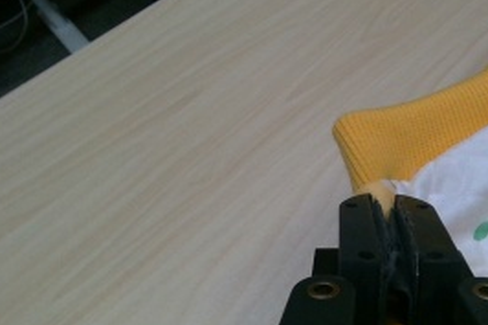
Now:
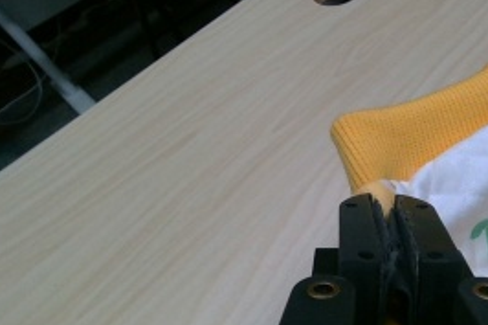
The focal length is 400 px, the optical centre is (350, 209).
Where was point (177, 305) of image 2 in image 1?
[169, 293]
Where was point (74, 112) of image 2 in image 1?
[63, 49]
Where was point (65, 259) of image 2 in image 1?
[43, 227]
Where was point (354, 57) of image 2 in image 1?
[384, 21]
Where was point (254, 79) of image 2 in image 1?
[267, 35]
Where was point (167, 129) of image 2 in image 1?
[166, 85]
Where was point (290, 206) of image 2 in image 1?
[303, 189]
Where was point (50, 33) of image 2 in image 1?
out of view
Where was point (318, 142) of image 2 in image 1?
[338, 117]
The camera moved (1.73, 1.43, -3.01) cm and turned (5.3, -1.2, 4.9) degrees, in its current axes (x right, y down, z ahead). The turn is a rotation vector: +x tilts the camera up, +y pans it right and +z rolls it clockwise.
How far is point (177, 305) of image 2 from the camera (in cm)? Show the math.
In image 1: (169, 293)
Lens distortion: small
With the camera's turn undone = (169, 293) rotated by (-5.3, 1.2, -4.9) degrees = (184, 347)
Disparity in y = 347 - 305 = 42 px
Pixels from centre = 347 - 209 = 138 px
Depth = (focal length × move down - pixels from centre × move ahead) / disparity = (400 × 1.43 - 138 × (-3.01)) / 42 = (572 - (-415.38)) / 42 = 987.38 / 42 = 23.5 cm
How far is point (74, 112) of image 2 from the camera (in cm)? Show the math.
In image 1: (63, 49)
Lens distortion: small
With the camera's turn undone = (63, 49) rotated by (-5.3, 1.2, -4.9) degrees = (73, 116)
Disparity in y = 116 - 112 = 4 px, too small to triangulate
Depth ≈ 147.0 cm
